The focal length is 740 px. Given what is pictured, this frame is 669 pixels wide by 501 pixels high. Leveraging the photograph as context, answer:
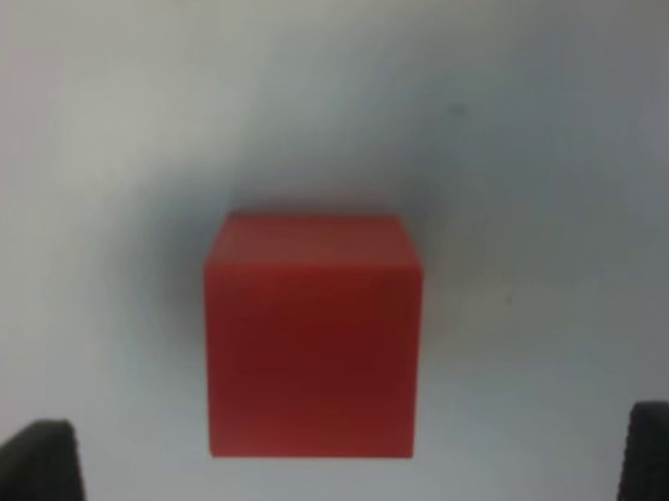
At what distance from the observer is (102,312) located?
6.74 inches

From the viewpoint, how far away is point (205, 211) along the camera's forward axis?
0.166 m

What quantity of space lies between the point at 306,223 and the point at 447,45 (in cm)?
4.8

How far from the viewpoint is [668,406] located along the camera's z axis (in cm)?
11.5

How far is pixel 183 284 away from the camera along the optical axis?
0.170 meters

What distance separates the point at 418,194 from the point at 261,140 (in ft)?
0.122

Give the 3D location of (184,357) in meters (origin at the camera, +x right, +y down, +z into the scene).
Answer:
(-0.036, 0.025, 0.174)

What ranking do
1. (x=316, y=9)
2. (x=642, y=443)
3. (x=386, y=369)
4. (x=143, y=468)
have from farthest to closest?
(x=143, y=468) → (x=316, y=9) → (x=386, y=369) → (x=642, y=443)

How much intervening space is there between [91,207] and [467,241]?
85 mm

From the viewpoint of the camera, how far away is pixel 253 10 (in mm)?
156

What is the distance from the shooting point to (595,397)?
17.9 cm

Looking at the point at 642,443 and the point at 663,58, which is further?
the point at 663,58

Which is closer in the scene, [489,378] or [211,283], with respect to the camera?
[211,283]

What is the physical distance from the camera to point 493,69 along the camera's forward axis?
0.160 metres

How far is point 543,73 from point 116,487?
13.9 cm

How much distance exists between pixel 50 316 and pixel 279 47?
81 mm

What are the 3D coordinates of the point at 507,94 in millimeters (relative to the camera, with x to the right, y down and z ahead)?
(37, -34, 162)

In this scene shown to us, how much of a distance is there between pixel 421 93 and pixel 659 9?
0.052 meters

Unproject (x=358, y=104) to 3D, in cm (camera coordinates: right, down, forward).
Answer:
(0.5, -3.2, 16.2)

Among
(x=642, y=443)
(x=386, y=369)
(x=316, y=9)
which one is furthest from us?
(x=316, y=9)

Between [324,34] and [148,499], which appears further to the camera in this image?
[148,499]

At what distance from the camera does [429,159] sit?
0.540 ft

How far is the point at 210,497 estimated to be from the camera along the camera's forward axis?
183 millimetres
